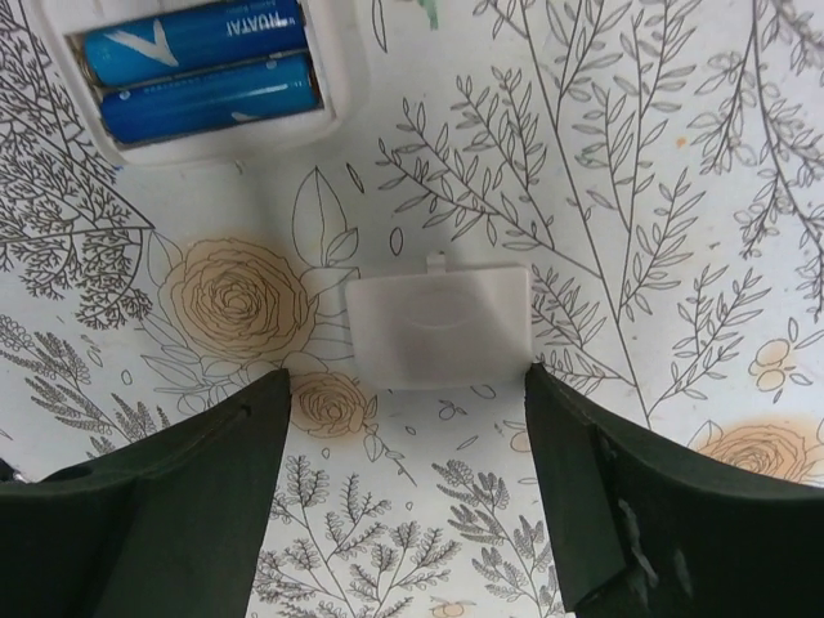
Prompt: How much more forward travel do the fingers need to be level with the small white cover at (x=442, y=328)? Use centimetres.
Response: 0.7

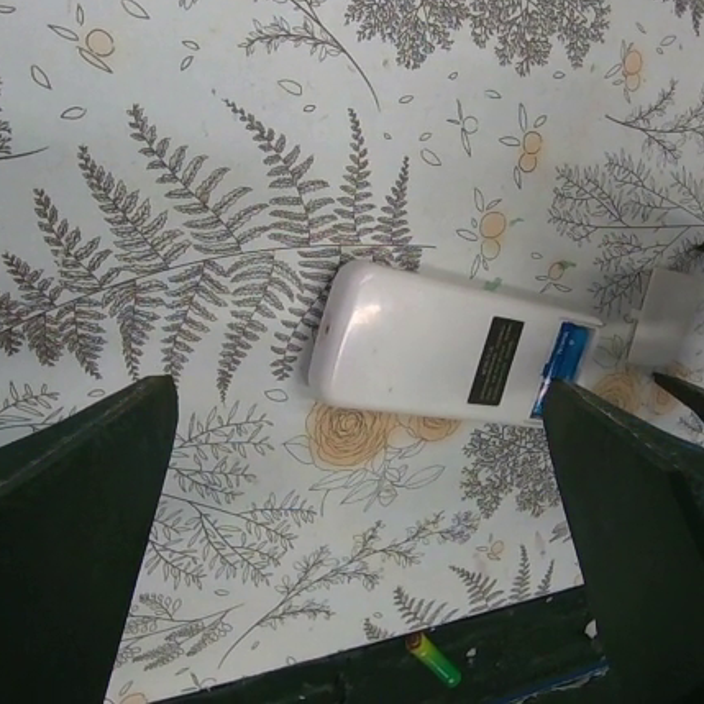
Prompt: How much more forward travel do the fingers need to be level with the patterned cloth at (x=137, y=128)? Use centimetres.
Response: 8.6

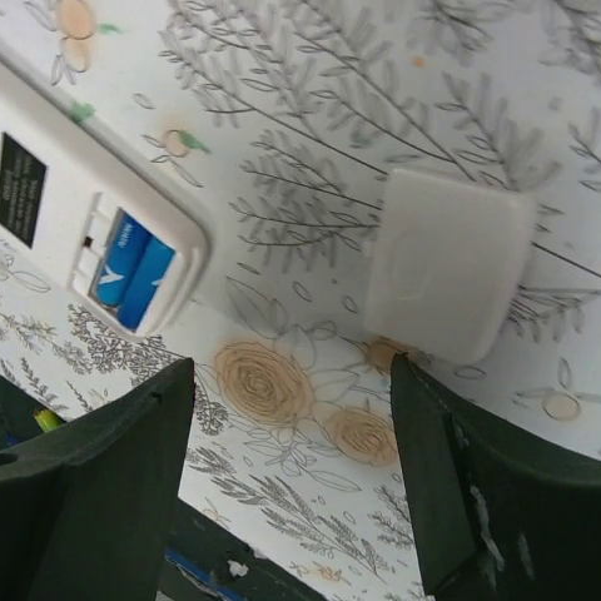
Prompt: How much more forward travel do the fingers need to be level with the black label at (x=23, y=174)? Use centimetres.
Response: 4.5

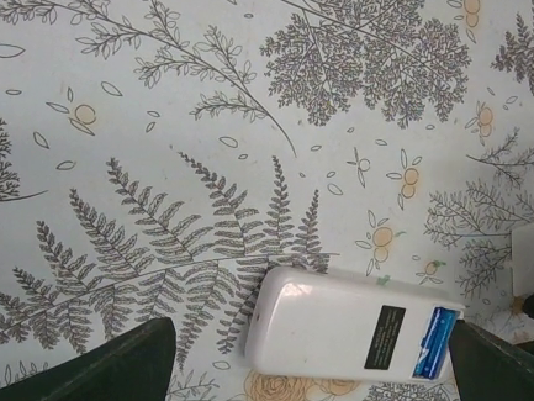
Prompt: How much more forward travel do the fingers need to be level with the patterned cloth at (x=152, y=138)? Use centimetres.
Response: 9.0

